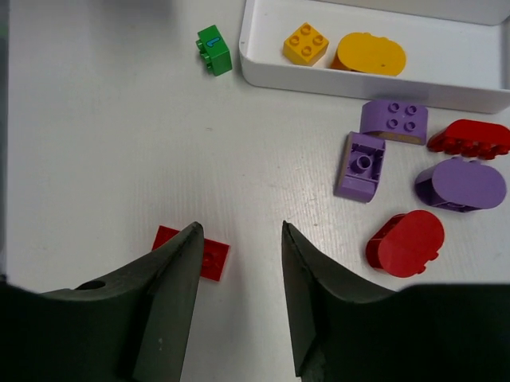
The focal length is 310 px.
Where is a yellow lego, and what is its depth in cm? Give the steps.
Pixel: (305, 47)
Opposite edges: (291, 60), (319, 33)
Size in the image = sqrt((319 - 291)^2 + (60 - 33)^2) = 39 px
Actual size: about 3.5 cm
Depth = focal length * actual size / size in the image = 310 * 3.5 / 39 = 27.8 cm
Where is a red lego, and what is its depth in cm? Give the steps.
Pixel: (408, 242)
Opposite edges: (382, 269), (435, 216)
Size in the image = sqrt((435 - 382)^2 + (269 - 216)^2) = 75 px
Actual size: about 6.4 cm
Depth = focal length * actual size / size in the image = 310 * 6.4 / 75 = 26.5 cm
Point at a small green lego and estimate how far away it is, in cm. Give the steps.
Pixel: (215, 53)
Opposite edges: (202, 57), (225, 45)
Size in the image = sqrt((225 - 202)^2 + (57 - 45)^2) = 26 px
Actual size: about 2.5 cm
Depth = focal length * actual size / size in the image = 310 * 2.5 / 26 = 29.8 cm
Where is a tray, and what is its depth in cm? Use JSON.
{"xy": [457, 69], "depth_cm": 31.3}
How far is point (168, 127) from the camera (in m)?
0.310
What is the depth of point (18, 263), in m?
0.289
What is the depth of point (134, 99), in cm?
31.6
